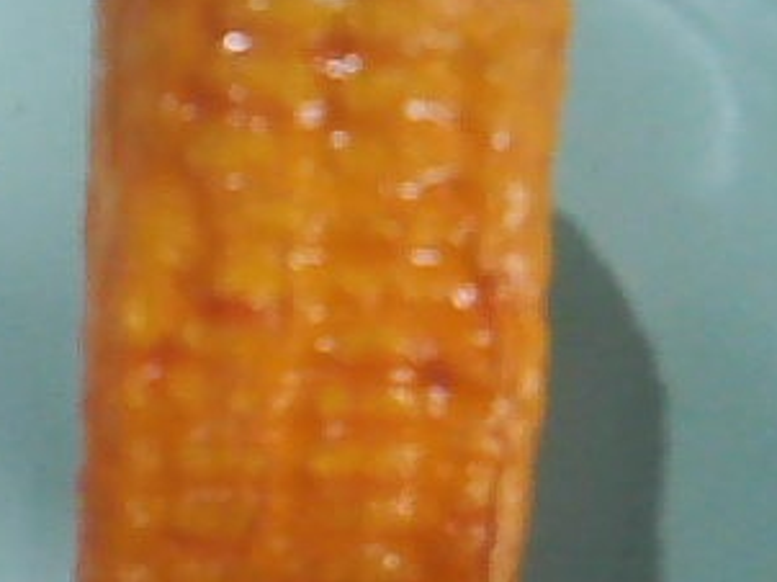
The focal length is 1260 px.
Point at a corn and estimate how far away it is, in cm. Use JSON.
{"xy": [335, 34], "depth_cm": 8.8}
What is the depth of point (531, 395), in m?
0.095
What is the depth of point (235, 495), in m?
0.091
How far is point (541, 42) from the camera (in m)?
0.091
